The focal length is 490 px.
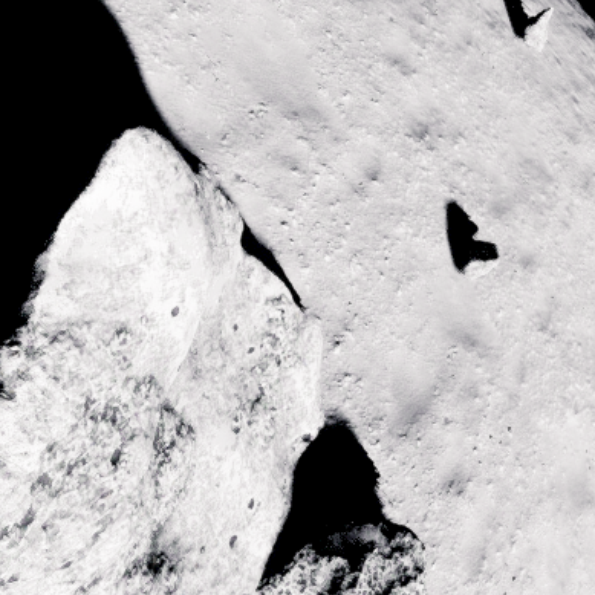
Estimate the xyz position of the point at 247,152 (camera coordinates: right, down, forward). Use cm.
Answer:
(-56, -161, 547)

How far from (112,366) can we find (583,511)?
906 centimetres

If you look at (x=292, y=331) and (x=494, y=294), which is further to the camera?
(x=494, y=294)

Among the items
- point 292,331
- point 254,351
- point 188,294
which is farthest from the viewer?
point 292,331

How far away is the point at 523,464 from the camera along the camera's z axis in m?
7.42

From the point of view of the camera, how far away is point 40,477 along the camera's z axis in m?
1.99

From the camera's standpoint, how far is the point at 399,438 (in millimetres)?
5933

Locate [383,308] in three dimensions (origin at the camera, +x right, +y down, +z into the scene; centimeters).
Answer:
(110, 14, 622)

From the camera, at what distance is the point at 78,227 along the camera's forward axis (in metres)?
1.93

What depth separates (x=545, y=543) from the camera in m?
7.35

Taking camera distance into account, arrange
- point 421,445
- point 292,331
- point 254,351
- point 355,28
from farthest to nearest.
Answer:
point 355,28 > point 421,445 > point 292,331 > point 254,351

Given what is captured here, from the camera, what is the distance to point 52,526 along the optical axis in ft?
6.86

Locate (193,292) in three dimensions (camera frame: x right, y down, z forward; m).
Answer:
(-0.53, -0.02, 2.51)

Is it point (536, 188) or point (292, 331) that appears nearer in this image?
point (292, 331)

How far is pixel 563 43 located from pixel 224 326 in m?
13.0

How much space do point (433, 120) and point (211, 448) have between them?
636cm

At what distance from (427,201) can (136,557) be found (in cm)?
595

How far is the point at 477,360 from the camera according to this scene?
723cm

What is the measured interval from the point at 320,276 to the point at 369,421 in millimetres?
1793

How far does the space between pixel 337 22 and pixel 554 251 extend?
19.4 ft

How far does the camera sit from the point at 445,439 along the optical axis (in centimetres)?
644

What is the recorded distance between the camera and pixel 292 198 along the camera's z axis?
5723 millimetres

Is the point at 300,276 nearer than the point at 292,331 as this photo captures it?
No
